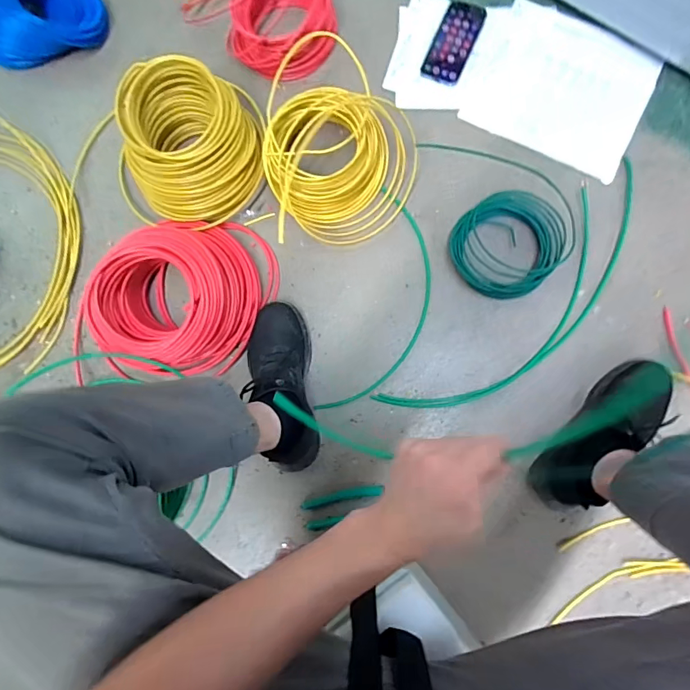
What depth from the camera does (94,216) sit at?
0.841 meters

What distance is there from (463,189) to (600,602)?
0.705 m

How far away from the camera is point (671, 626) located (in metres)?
0.328

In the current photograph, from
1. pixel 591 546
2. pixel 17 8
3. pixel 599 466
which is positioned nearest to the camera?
pixel 599 466

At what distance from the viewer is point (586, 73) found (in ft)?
2.577

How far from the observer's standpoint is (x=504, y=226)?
76.3 cm

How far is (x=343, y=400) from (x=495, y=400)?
0.258 meters

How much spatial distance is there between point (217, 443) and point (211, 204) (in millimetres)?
463

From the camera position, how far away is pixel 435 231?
2.587 ft

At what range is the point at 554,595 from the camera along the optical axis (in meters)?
0.683

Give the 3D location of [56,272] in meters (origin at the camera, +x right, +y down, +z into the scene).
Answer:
(-0.536, -0.135, 0.816)

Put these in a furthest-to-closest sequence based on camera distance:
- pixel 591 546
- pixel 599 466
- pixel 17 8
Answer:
1. pixel 17 8
2. pixel 591 546
3. pixel 599 466

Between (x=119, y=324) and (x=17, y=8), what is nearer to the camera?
(x=119, y=324)

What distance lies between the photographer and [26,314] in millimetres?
826

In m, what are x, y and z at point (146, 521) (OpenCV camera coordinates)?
(-0.158, 0.140, 0.350)

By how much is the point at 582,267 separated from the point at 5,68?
1.140 meters

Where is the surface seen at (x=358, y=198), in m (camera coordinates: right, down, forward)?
(0.024, -0.261, 0.784)

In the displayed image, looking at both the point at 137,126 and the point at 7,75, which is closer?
the point at 137,126

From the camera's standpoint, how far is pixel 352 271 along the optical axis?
0.790 metres

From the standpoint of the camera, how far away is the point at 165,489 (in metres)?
0.429

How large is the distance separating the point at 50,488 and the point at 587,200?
0.838 m

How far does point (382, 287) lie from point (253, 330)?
238 millimetres

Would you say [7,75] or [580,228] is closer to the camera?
[580,228]
